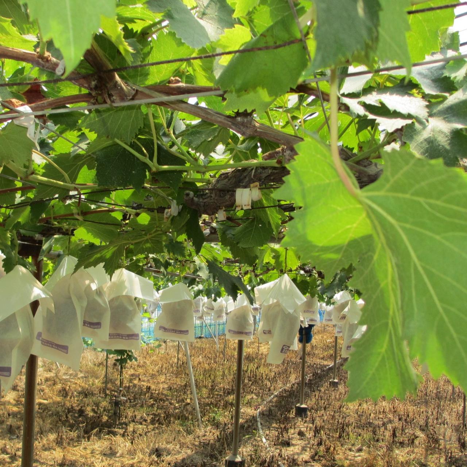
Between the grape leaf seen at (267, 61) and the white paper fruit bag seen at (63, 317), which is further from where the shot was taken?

white paper fruit bag

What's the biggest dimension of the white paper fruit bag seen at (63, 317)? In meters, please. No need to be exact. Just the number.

0.3

